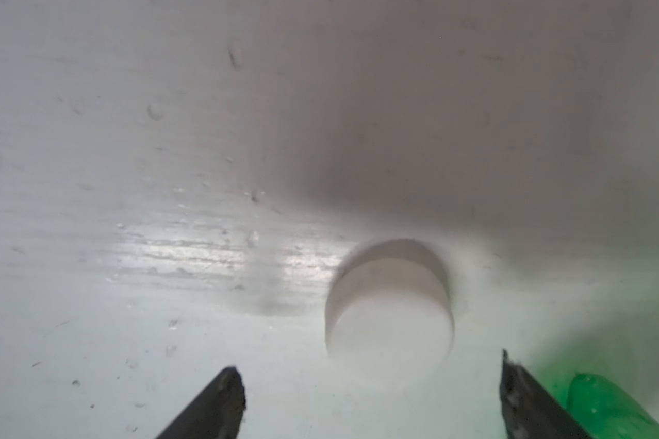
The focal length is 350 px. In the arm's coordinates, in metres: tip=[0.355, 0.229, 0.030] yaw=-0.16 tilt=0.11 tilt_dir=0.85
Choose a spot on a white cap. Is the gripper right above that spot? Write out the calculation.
White cap: pixel (390, 311)
Where the gripper would land: (372, 344)
Error right in the image ~ 0.005 m
Error up in the image ~ 0.011 m
Image right, in the arm's axes = (cos(yaw), sin(yaw)) = (cos(-0.16), sin(-0.16)) = (0.987, -0.159)
Image up, in the arm's axes = (-sin(yaw), cos(yaw)) = (0.159, 0.987)
Move = error right * image right + error up * image up = 0.005 * (0.987, -0.159) + 0.011 * (0.159, 0.987) = (0.007, 0.010) m
Target = tip + move = (0.355, 0.229) + (0.007, 0.010) = (0.362, 0.239) m
Distance to move = sqrt(0.007**2 + 0.010**2) = 0.012 m
Lined up (within 0.02 m)? 0.012 < 0.02, so yes
